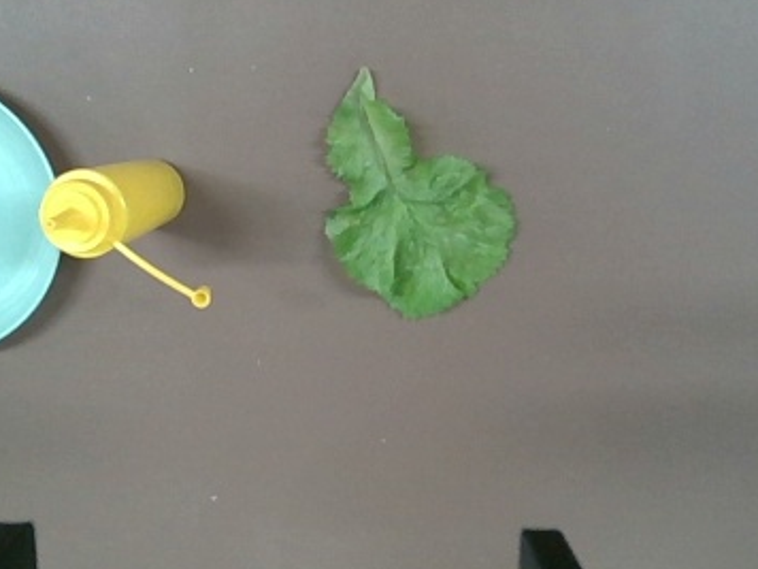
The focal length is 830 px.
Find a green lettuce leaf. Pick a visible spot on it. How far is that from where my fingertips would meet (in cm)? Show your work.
Where the fingertips would meet: at (285, 547), depth ≈ 16.4 cm
Green lettuce leaf: at (416, 209), depth ≈ 56.4 cm
Forward = object depth - fingertip depth = 56.4 - 16.4 = 40.0 cm
Right of the fingertips ≈ 6.3 cm
Down from the fingertips ≈ -8.5 cm
Total distance = √(forward² + right² + down²) = √(40.0² + 6.3² + (-8.5)²) = 41.4 cm
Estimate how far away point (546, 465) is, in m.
0.596
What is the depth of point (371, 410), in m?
0.596
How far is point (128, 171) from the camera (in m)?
0.485
